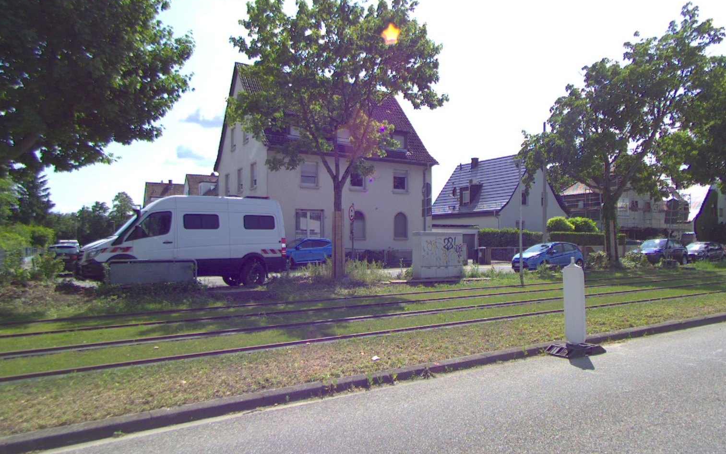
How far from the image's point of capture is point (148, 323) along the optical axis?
31.2 ft

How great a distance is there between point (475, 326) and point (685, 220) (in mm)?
61778

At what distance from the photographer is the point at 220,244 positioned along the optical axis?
14059 millimetres

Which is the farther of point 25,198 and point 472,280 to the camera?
point 25,198

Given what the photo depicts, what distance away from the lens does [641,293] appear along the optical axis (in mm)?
13149

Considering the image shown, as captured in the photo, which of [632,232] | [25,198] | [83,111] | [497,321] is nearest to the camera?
[497,321]

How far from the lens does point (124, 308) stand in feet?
35.7

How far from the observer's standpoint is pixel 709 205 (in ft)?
199

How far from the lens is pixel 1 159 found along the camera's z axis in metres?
10.4

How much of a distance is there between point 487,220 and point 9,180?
3501 centimetres

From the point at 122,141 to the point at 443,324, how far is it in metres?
9.71

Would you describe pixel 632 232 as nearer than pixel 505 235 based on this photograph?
No

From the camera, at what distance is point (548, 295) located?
13091 millimetres

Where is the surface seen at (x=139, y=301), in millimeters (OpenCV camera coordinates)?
(-5504, 1772, 11564)

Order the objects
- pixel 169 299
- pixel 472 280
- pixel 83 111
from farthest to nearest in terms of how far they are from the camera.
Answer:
pixel 472 280 > pixel 169 299 > pixel 83 111

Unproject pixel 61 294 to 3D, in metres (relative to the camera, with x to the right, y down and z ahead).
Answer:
(-7.74, 1.68, 12.00)

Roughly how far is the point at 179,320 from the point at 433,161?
25.3 m

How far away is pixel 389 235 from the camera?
102 ft

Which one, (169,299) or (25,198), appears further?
(25,198)

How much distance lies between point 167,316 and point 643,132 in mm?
24841

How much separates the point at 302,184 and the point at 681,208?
52.3m

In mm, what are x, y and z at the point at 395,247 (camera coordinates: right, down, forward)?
(2147, 1347, 31413)

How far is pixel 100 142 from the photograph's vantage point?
11.9 metres
